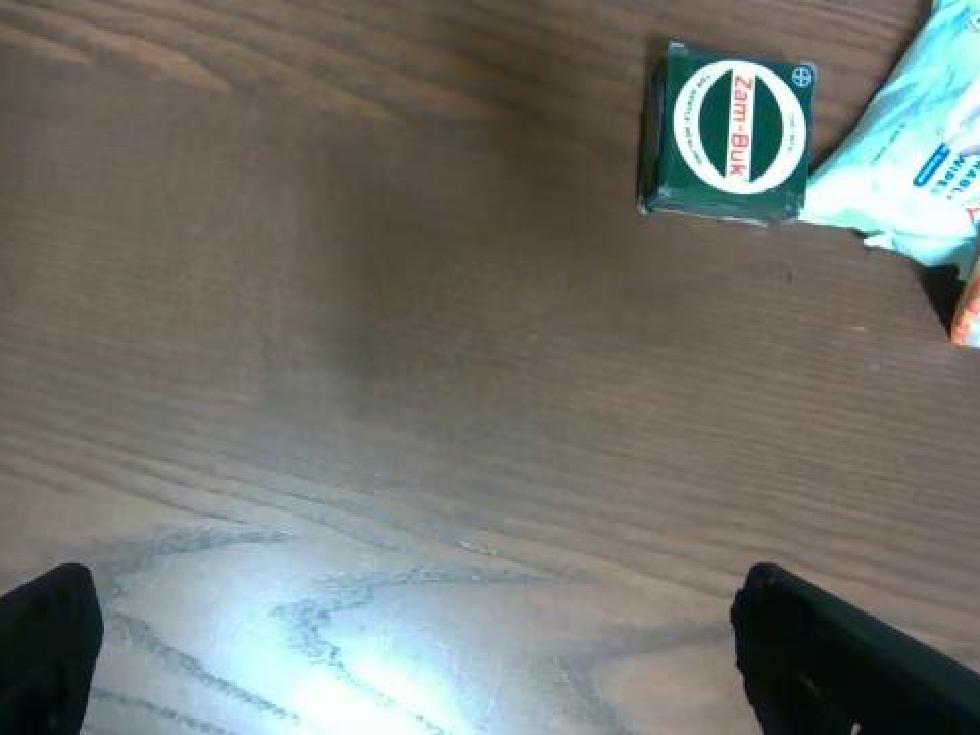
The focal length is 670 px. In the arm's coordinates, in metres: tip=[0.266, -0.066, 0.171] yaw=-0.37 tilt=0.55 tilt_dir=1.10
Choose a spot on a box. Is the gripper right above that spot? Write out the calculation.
Box: at (725, 129)
Where the gripper would land: (382, 488)
Error right in the image: about 0.134 m
Error up in the image: about 0.144 m
Image right, in the arm's axes = (cos(yaw), sin(yaw)) = (cos(-0.37), sin(-0.37)) = (0.932, -0.362)
Image up, in the arm's axes = (-sin(yaw), cos(yaw)) = (0.362, 0.932)
Move = error right * image right + error up * image up = 0.134 * (0.932, -0.362) + 0.144 * (0.362, 0.932) = (0.177, 0.086) m
Goal = tip + move = (0.266, -0.066) + (0.177, 0.086) = (0.443, 0.020) m
Length of the move = sqrt(0.177^2 + 0.086^2) = 0.197 m
Lined up (within 0.02 m)? 0.197 >= 0.02, so no
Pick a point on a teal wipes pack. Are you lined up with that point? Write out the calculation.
Teal wipes pack: at (966, 101)
Where the gripper would land: (382, 488)
Error right in the image: about 0.231 m
Error up in the image: about 0.157 m
Image right, in the arm's axes = (cos(yaw), sin(yaw)) = (cos(-0.37), sin(-0.37)) = (0.932, -0.362)
Image up, in the arm's axes = (-sin(yaw), cos(yaw)) = (0.362, 0.932)
Move = error right * image right + error up * image up = 0.231 * (0.932, -0.362) + 0.157 * (0.362, 0.932) = (0.272, 0.063) m
Goal = tip + move = (0.266, -0.066) + (0.272, 0.063) = (0.538, -0.003) m
Length of the move = sqrt(0.272^2 + 0.063^2) = 0.279 m
Lined up (within 0.02 m)? 0.279 >= 0.02, so no
